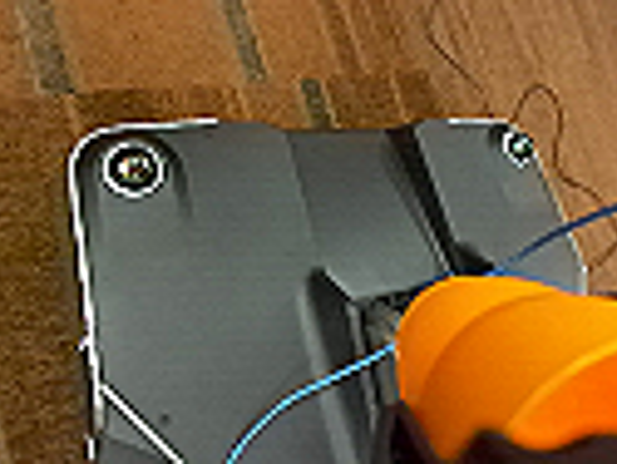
which one closer to camera, pixel <392, 283> or pixel <565, 367>? -> pixel <565, 367>
What is the direct line distance between pixel <96, 298> and pixel <565, 367>? (Unit: inches) -> about 15.2 inches
Pixel <32, 91> farther than pixel <550, 338> by? (Unit: inches) -> about 21.6 inches
